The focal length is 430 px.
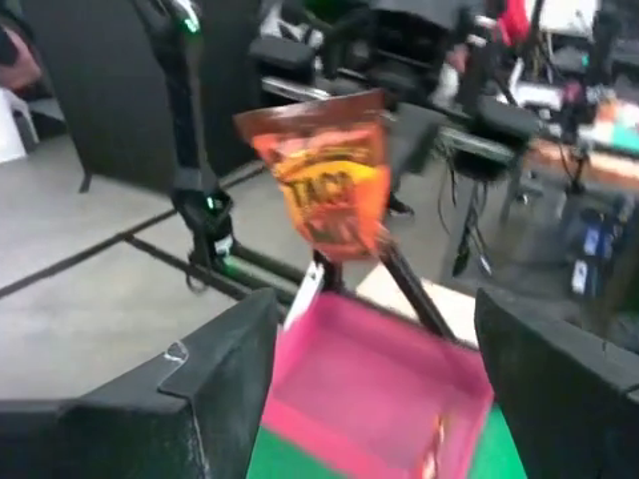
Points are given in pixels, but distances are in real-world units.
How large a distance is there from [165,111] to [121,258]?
82.6 cm

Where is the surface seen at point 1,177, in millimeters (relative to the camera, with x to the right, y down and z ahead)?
(-2036, -399, 2882)

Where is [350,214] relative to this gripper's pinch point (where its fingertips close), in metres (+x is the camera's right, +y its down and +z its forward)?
(-0.001, -0.030, 0.105)

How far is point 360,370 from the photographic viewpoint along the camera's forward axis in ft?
1.859

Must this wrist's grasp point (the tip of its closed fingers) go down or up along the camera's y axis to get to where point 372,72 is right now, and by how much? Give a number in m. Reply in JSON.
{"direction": "up", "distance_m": 0.120}

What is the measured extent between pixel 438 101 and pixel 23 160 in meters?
3.597

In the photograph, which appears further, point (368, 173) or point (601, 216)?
point (601, 216)

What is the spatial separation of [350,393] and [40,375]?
1450mm

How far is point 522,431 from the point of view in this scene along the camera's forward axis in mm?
84

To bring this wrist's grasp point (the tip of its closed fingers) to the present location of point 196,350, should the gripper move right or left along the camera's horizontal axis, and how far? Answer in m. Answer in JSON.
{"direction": "left", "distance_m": 0.037}

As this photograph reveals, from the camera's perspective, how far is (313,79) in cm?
28.1

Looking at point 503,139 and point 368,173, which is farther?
point 503,139

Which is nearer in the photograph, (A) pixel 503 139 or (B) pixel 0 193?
(A) pixel 503 139

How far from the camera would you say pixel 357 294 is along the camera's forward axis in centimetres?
63.1

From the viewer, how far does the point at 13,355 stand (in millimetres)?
1624

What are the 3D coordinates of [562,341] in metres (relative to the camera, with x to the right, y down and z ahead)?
(0.043, 0.018, 0.074)

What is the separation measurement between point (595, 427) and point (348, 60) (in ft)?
0.815

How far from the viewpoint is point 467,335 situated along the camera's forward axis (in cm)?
62.7

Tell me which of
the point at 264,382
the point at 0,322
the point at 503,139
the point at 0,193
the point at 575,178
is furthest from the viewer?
the point at 0,193

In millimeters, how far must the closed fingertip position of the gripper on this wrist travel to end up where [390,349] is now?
491

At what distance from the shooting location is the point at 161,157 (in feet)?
8.395

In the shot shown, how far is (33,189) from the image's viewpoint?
2.753m

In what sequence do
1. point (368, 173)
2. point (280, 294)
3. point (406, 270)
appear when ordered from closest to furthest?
point (368, 173)
point (406, 270)
point (280, 294)

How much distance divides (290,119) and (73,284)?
2.116 metres

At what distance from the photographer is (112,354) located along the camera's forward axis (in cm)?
163.6

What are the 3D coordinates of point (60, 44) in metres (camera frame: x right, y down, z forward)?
(-1.412, -1.068, 2.427)

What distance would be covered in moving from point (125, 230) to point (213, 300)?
0.801m
